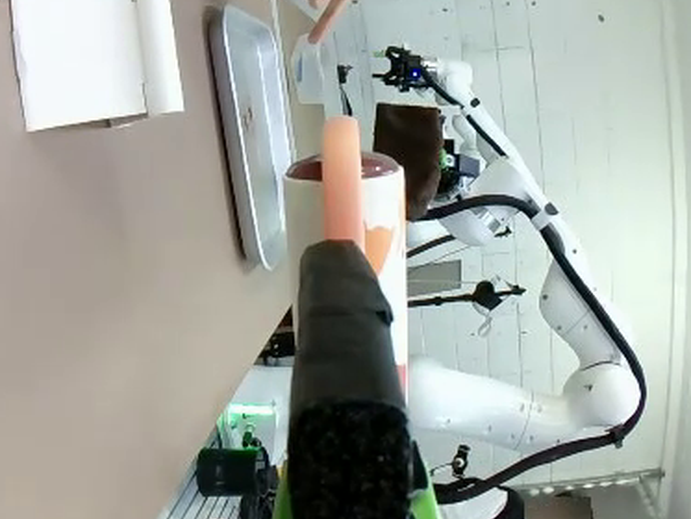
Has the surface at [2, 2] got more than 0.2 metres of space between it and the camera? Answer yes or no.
yes
